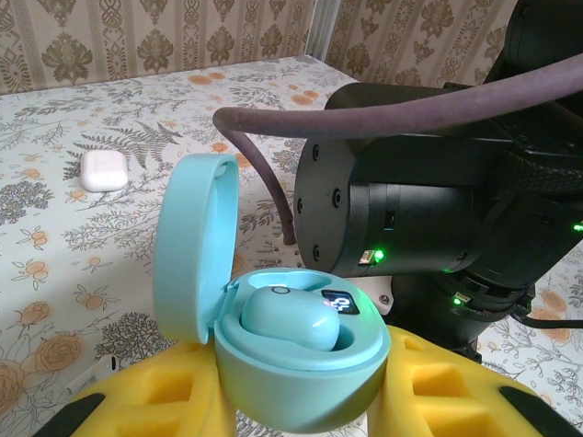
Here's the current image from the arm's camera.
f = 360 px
[request] how far away is the teal case at column 300, row 374 from the camera in this shot
(a) 126 millimeters
(b) 63 millimeters
[reply] (b)
[request] Compute the depth of the spot at column 314, row 307 in camera coordinates.
(a) 155 millimeters
(b) 73 millimeters
[reply] (b)
[request] In this picture, how far from the camera is the closed white case at column 102, row 168?
(a) 367 millimeters
(b) 204 millimeters
(c) 63 millimeters
(d) 113 millimeters
[reply] (a)
[request] what is distance between the closed white case at column 102, row 168 and the teal case at column 300, row 374
(a) 371 millimeters
(b) 203 millimeters
[reply] (a)
